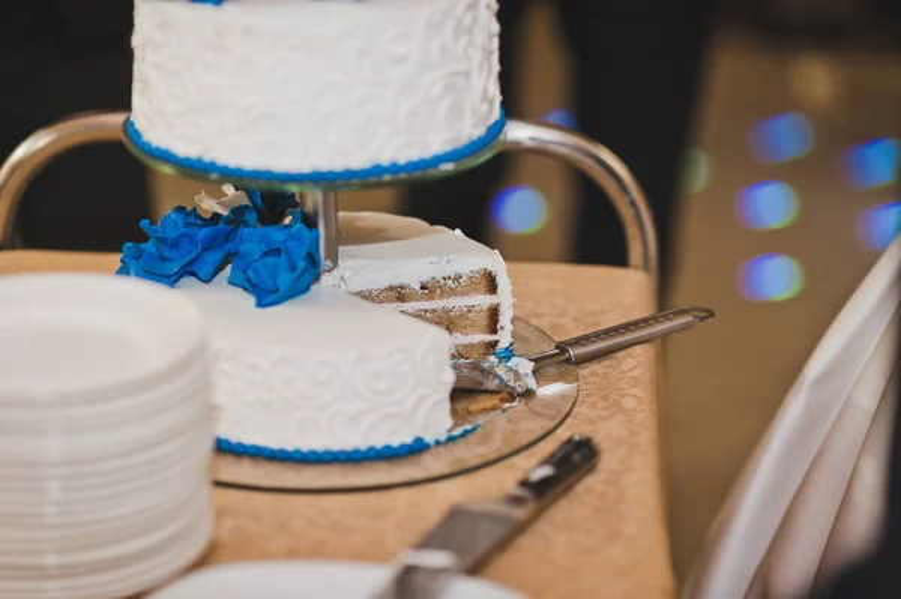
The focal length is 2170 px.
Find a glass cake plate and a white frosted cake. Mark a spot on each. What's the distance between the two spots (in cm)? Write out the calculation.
Glass cake plate: at (433, 460), depth ≈ 149.6 cm
White frosted cake: at (329, 323), depth ≈ 151.1 cm
Difference in the image plane ≈ 11.9 cm
Depth difference = 151.1 - 149.6 = 1.5 cm
Distance = √(difference in the image plane² + depth difference²) = √(11.9² + 1.5²) = 12.0 cm
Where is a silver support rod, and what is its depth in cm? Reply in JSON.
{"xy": [602, 177], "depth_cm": 194.2}
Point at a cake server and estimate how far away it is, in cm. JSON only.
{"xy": [574, 350], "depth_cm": 165.9}
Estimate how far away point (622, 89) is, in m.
2.50
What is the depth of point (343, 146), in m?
1.48
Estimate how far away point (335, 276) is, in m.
1.60
